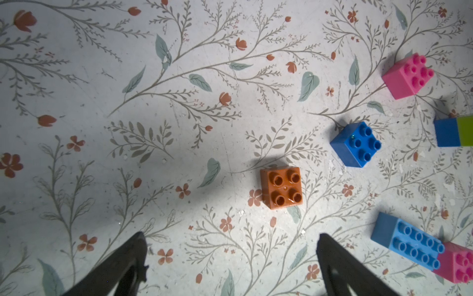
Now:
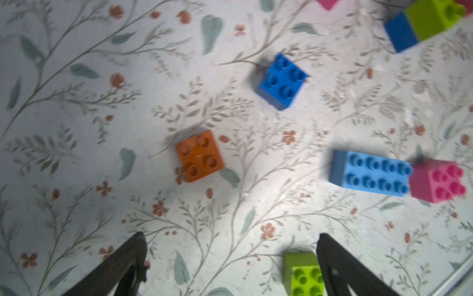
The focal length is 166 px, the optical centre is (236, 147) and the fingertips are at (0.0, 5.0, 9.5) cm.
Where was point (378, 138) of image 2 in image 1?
[413, 212]
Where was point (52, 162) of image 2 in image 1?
[145, 152]
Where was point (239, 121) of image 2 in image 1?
[312, 164]
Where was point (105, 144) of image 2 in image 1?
[197, 150]
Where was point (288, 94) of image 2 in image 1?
[365, 157]
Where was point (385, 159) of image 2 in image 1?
[424, 233]
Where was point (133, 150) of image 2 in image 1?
[219, 162]
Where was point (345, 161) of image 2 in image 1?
[395, 226]
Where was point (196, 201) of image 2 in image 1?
[260, 225]
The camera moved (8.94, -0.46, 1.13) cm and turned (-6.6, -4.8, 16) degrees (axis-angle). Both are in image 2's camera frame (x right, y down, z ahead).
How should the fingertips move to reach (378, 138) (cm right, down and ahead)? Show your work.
In image 1: (413, 212)
Lens distortion: small
Without the rotation = (413, 212) rotated by (6.6, 4.8, -16) degrees = (451, 140)
Shift in x = 451 − 378 = 73 px
Pixels from centre = 451 − 236 = 215 px
Depth = (focal length × move right − pixels from centre × move ahead) / shift = (166 × 8.94 − 215 × 1.13) / 73 = (1484.04 − 242.95) / 73 = 1241.09 / 73 = 17.0 cm
Right of the camera = (x − centre x) × depth / focal length = (378 − 236) × 17.0 / 166 = 14.5 cm
Down from the camera = (y − centre y) × depth / focal length = (138 − 147) × 17.0 / 166 = -0.9 cm
Offset = (right, down, depth) − fingertips = (14.5, -0.9, 17.0) − (0.0, 5.0, 9.5) = (14.5, -5.9, 7.5) cm
Between the fingers? no
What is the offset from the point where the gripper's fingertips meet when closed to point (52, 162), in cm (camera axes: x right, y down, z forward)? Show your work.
In image 1: (145, 152)
Lens distortion: small
Without the rotation = (145, 152) rotated by (6.6, 4.8, -16) degrees = (165, 155)
Shift in x = 165 − 52 = 113 px
Pixels from centre = 165 − 236 = -71 px
Depth = (focal length × move right − pixels from centre × move ahead) / shift = (166 × 8.94 − (-71) × 1.13) / 113 = (1484.04 − (-80.23)) / 113 = 1564.27 / 113 = 13.8 cm
Right of the camera = (x − centre x) × depth / focal length = (52 − 236) × 13.8 / 166 = -15.3 cm
Down from the camera = (y − centre y) × depth / focal length = (162 − 147) × 13.8 / 166 = 1.2 cm
Offset = (right, down, depth) − fingertips = (-15.3, 1.2, 13.8) − (0.0, 5.0, 9.5) = (-15.3, -3.8, 4.3) cm
Between the fingers? no
